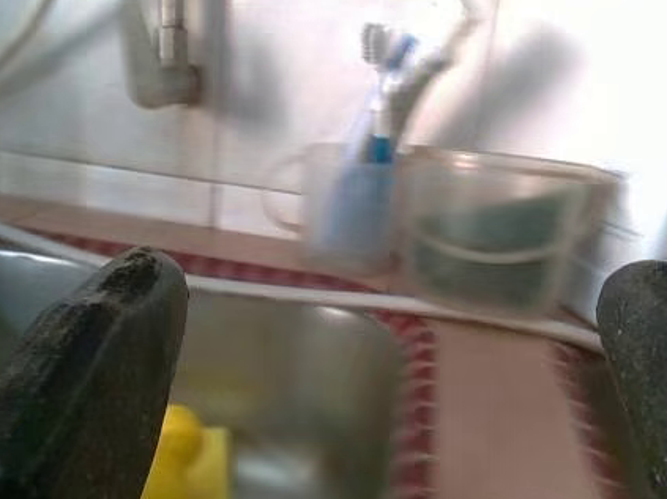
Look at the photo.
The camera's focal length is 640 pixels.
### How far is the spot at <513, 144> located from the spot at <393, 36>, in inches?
About 5 in apart.

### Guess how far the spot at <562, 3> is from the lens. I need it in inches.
Estimated at 17 in.

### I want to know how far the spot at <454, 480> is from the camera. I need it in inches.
Estimated at 10 in.

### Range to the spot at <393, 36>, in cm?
It's 36 cm away.

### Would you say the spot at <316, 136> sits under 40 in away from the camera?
Yes.

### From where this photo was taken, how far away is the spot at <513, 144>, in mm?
Its depth is about 452 mm.

